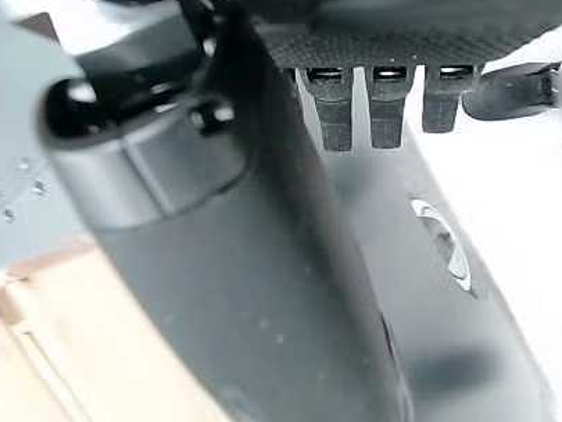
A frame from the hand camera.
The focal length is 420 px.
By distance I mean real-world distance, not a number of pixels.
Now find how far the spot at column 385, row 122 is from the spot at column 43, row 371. 20.1 cm
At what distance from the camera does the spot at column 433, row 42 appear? 6.6 cm
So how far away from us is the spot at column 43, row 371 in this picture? 22.4 cm
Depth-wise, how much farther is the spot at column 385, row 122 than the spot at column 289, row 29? 10.4 cm
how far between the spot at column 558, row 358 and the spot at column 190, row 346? 67.0 cm
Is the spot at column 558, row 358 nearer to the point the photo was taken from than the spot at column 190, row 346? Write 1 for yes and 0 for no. 0
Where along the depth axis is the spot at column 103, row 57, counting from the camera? 5.4 cm
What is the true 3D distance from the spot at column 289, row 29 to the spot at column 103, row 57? 2.6 cm
